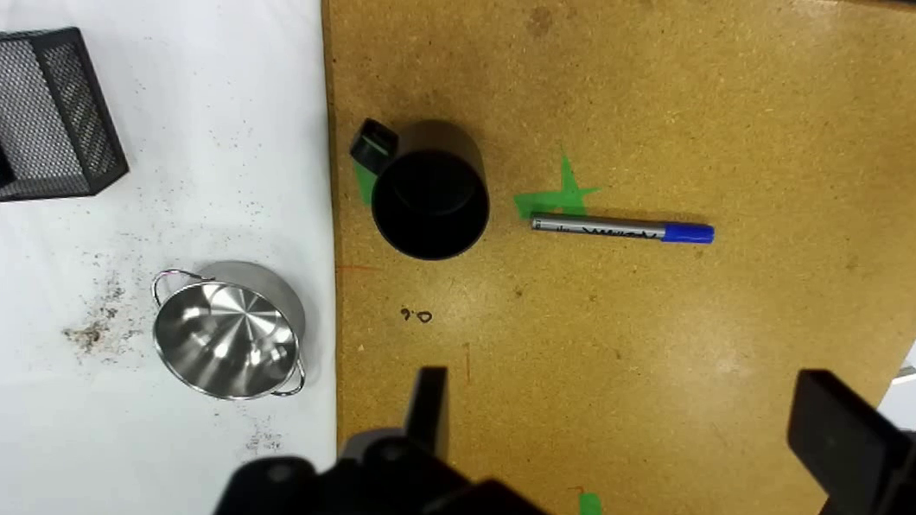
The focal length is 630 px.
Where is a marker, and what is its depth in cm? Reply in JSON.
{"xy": [672, 232], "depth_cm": 57.3}
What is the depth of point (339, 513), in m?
0.110
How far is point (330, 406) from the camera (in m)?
0.662
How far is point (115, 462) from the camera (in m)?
0.683
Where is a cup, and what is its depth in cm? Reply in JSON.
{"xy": [430, 200], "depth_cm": 51.8}
